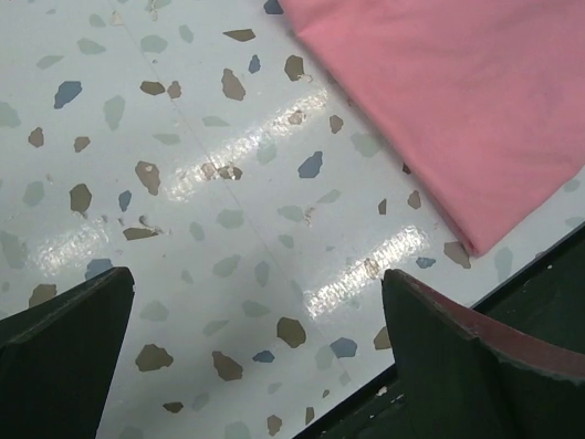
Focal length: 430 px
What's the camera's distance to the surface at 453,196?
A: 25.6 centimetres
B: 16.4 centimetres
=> A
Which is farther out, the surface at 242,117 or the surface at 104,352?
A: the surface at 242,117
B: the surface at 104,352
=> A
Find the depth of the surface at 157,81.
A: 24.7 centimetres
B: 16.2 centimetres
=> A
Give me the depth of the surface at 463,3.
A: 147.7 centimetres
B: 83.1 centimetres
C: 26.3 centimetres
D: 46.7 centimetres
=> C
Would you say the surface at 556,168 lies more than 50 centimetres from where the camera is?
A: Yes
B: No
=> B
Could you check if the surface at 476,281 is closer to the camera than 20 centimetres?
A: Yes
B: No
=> B
